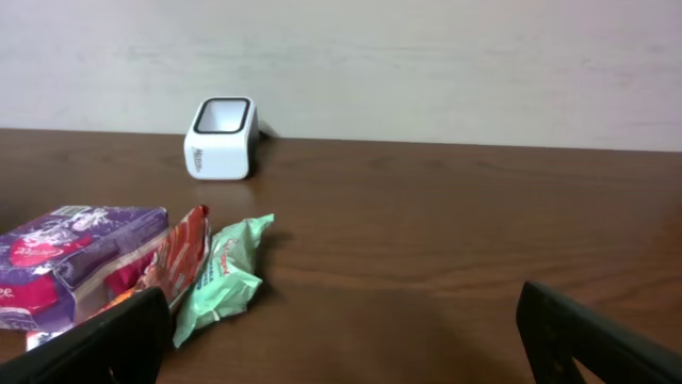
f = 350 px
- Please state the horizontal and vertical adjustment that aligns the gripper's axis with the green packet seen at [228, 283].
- left 8.5 cm and down 10.3 cm
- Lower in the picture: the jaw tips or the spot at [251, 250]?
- the jaw tips
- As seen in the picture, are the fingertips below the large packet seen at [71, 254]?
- yes
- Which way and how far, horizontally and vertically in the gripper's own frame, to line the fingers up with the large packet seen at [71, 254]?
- left 19.2 cm and down 7.3 cm
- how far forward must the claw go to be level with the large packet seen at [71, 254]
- 13.2 cm
